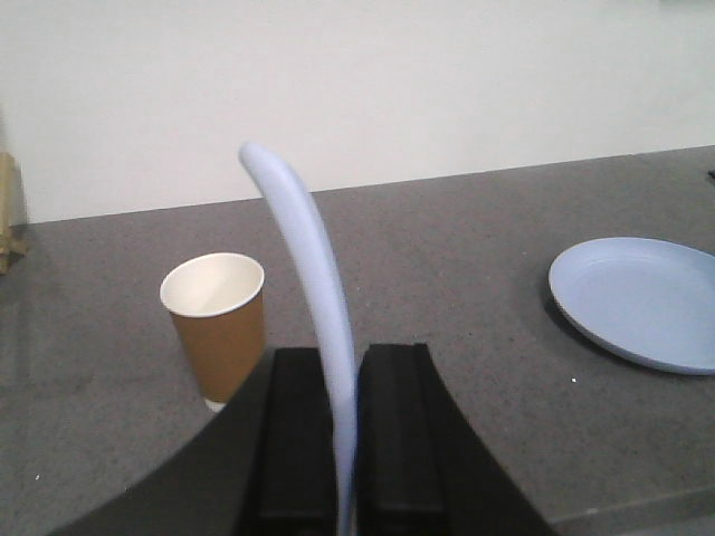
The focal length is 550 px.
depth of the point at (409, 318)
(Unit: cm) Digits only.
63.5
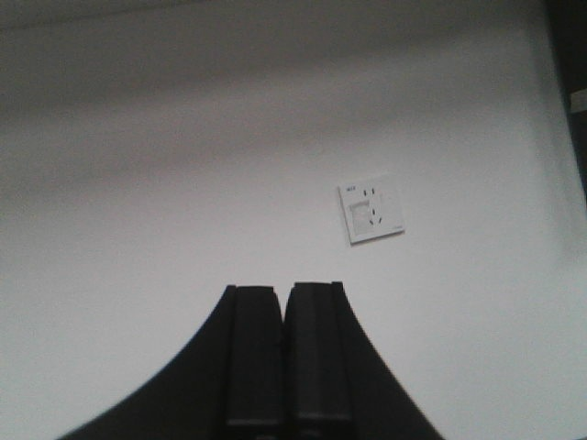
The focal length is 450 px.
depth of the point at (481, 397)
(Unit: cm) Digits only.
68.4
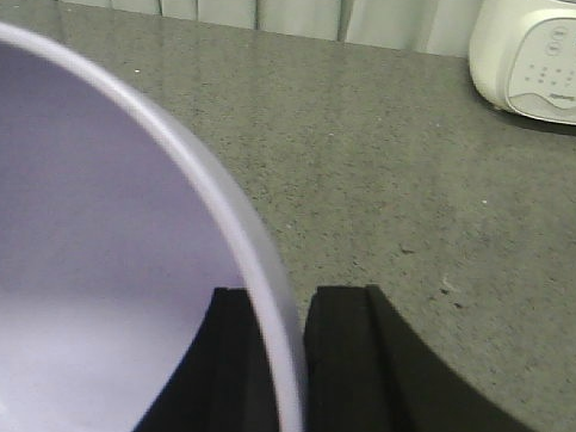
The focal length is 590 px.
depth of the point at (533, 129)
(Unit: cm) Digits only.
73.9
